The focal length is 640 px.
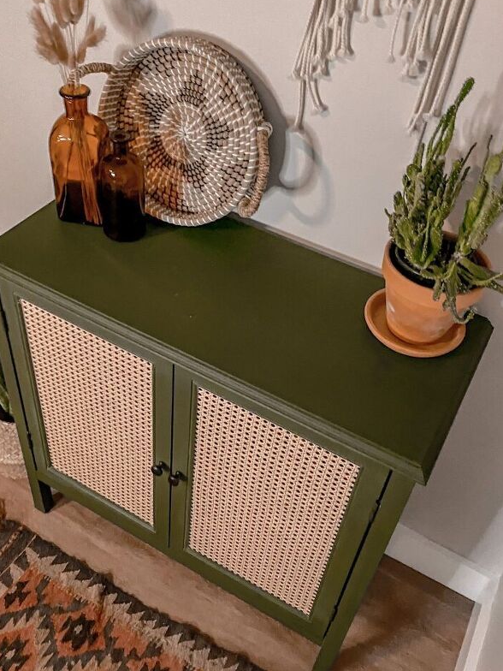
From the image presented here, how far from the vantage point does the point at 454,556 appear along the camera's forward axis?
62.8 inches

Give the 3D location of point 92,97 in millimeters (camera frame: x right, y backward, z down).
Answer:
(-334, -1353, -500)

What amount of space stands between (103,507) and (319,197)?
883mm

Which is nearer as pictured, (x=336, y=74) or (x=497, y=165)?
(x=497, y=165)

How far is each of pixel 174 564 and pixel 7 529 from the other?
1.46ft

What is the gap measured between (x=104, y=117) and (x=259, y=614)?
3.90ft

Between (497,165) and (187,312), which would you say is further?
(187,312)

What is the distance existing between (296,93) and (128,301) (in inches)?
18.5

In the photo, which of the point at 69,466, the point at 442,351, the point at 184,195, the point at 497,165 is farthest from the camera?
the point at 69,466

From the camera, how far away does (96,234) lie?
1252 mm

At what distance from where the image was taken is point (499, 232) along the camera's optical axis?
3.59 feet

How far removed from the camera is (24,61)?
4.55 ft

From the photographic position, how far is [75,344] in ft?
3.92

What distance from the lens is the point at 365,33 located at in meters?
1.02

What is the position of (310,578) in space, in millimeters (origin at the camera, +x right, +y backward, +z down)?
(117, -1252, 477)

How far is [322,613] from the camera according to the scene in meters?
1.30

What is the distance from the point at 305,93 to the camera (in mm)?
1116

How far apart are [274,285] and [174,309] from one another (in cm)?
20

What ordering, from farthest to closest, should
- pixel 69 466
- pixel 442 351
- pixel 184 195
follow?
1. pixel 69 466
2. pixel 184 195
3. pixel 442 351

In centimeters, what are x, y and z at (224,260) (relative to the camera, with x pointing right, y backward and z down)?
(-5, -123, -14)

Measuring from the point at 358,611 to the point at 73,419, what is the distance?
86cm

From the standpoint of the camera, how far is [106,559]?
1620 millimetres

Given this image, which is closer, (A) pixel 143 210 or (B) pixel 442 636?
(A) pixel 143 210
